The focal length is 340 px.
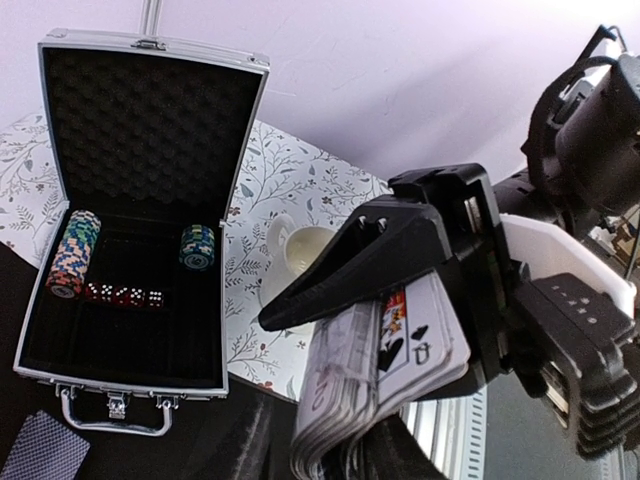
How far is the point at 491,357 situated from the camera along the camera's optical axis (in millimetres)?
128

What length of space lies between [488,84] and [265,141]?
0.436 metres

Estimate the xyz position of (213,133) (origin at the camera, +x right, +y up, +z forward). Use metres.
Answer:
(-0.101, 0.100, 0.312)

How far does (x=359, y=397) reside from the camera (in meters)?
0.075

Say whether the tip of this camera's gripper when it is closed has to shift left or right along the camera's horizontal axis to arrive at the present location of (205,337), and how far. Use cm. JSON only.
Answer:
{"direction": "left", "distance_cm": 11.1}

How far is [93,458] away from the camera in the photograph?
20.8cm

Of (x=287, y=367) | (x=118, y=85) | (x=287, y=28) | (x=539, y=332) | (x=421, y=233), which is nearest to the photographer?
(x=539, y=332)

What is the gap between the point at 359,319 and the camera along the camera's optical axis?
11.0 cm

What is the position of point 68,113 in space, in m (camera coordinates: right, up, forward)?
(-0.238, 0.117, 0.252)

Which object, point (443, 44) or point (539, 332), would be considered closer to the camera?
point (539, 332)

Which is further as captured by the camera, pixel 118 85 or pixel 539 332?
pixel 118 85

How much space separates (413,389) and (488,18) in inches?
25.09

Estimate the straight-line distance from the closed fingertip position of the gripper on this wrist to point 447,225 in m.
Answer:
0.086

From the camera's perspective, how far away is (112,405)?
0.231m

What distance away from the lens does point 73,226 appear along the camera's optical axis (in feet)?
0.997

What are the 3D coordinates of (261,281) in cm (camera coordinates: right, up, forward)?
(-6.7, -5.4, 40.2)

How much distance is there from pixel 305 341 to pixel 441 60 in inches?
20.87

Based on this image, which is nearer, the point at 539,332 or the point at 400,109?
the point at 539,332

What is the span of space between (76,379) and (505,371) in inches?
12.32

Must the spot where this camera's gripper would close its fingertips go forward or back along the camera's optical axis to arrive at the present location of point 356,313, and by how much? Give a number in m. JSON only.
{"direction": "forward", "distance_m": 0.020}

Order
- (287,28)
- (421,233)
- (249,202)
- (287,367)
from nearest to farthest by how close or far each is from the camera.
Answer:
(421,233)
(287,367)
(249,202)
(287,28)

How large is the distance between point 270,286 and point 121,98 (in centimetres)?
24.4

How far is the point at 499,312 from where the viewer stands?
5.01 inches

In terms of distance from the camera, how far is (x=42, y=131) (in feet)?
1.388

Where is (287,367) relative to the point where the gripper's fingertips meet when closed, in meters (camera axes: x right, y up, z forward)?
(-0.032, -0.089, 0.252)

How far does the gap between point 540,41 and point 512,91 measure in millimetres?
115

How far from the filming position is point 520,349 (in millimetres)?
87
